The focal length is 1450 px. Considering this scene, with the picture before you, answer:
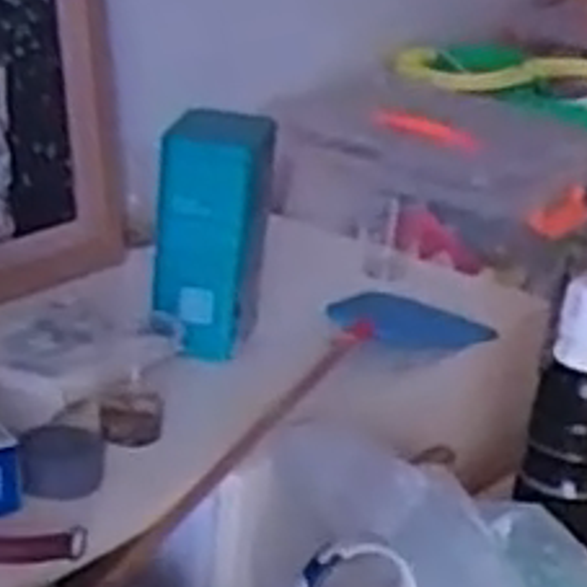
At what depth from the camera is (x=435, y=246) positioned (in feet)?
4.685

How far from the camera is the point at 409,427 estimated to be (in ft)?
4.050

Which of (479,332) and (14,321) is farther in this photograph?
(479,332)

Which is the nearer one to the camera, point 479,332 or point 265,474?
point 265,474

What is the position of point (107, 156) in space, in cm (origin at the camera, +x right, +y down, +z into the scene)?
(-17.2, -12.6, 134.4)

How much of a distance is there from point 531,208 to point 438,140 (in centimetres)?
17.1

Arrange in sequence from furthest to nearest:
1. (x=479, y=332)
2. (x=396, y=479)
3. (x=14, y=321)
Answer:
1. (x=479, y=332)
2. (x=14, y=321)
3. (x=396, y=479)

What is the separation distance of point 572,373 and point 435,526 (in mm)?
148

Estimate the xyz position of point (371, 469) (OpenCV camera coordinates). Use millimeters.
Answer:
(51, 115, 947)

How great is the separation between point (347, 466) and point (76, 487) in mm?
181

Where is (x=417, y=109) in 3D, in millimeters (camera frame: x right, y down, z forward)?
(134, -199, 1622)

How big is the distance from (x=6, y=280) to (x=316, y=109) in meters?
0.485

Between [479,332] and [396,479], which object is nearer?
[396,479]

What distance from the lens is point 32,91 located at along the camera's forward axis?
1.257 meters

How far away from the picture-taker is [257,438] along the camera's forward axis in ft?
3.261

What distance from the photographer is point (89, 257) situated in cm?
130.6

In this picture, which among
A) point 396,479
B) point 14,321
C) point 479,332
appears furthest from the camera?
point 479,332

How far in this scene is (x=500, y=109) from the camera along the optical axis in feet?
5.353

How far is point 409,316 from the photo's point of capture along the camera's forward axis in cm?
127.0

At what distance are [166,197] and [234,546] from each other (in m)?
0.278

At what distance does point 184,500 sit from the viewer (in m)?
0.990

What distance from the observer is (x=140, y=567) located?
3.303 feet

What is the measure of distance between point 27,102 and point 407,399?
415 mm
